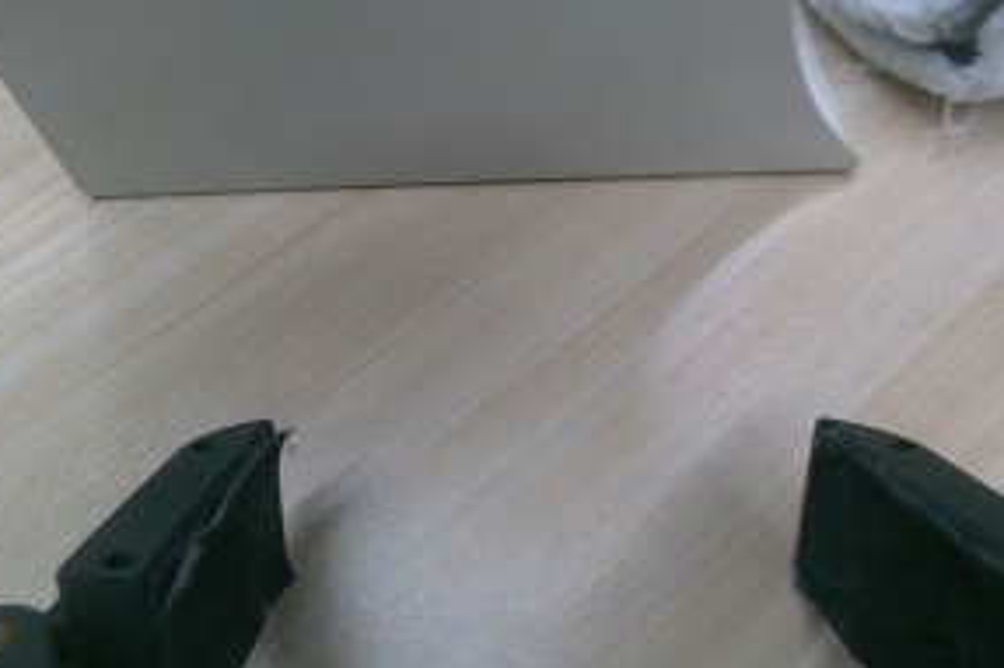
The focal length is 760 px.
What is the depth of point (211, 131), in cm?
12.4
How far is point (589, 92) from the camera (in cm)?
11.9
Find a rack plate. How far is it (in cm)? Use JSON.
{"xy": [425, 89], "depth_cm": 11.7}
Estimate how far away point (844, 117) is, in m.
0.14
